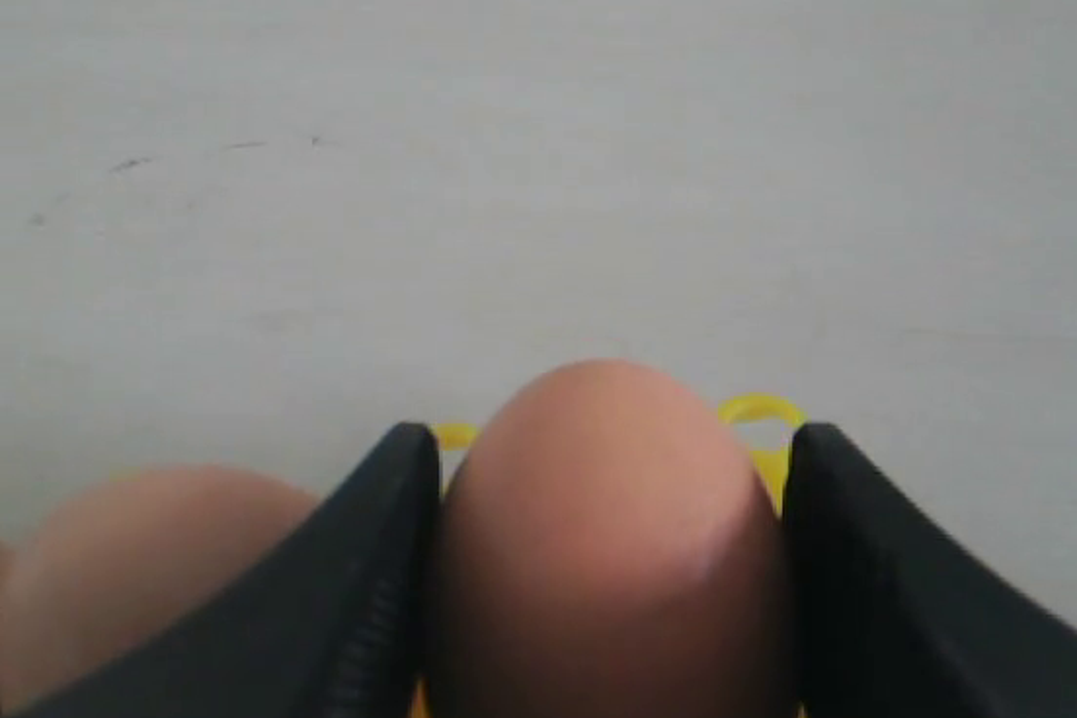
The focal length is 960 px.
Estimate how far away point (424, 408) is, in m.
0.206
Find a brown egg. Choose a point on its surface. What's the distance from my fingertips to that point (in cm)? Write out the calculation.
Where the fingertips would meet: at (617, 493), depth ~ 12.0 cm
Brown egg: at (613, 611), depth ~ 8.9 cm
Ahead = object depth - fingertip depth = 8.9 - 12.0 = -3.1 cm
Right of the fingertips ~ 0.0 cm
Down from the fingertips ~ 0.2 cm
Total distance = sqrt(ahead**2 + right**2 + down**2) = sqrt((-3.1)**2 + 0.0**2 + 0.2**2) = 3.1 cm
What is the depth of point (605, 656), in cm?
8.7
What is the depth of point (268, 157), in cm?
27.1
